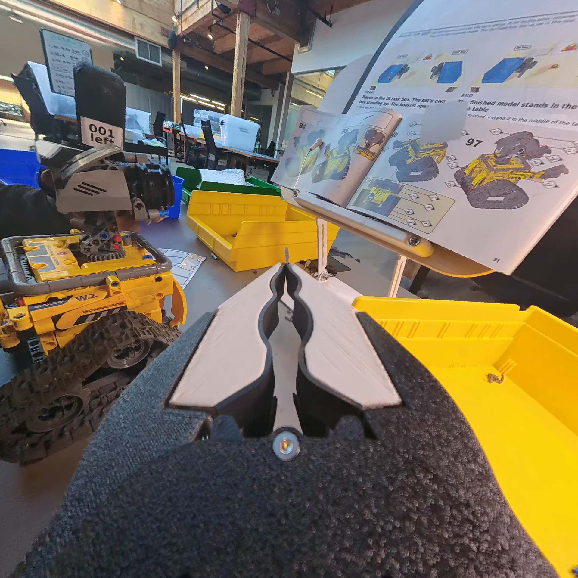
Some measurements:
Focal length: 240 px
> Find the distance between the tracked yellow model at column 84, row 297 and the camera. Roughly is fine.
16 cm
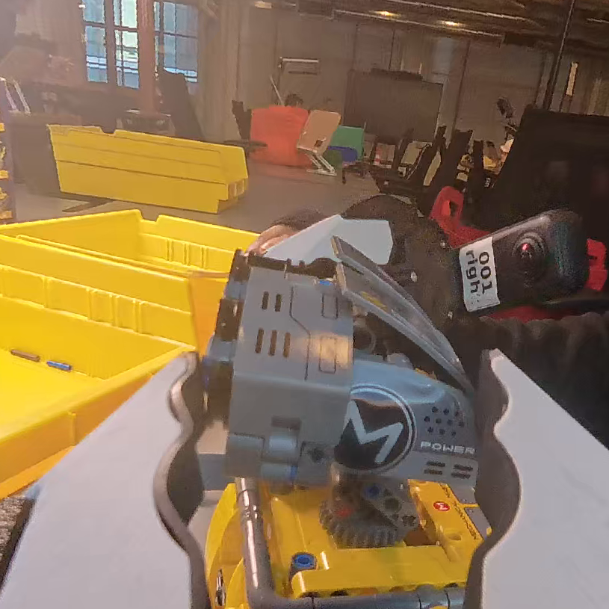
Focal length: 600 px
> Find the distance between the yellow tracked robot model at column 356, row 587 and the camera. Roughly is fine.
14 cm
